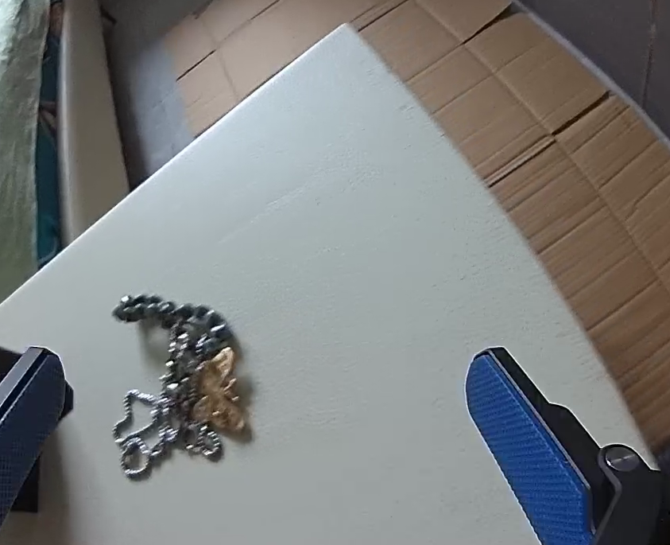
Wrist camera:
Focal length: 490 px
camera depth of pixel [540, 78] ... 68.4 cm
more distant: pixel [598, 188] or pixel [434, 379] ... Pixel [598, 188]
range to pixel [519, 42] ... 71.7 cm
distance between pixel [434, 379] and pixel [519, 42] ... 72.2 cm
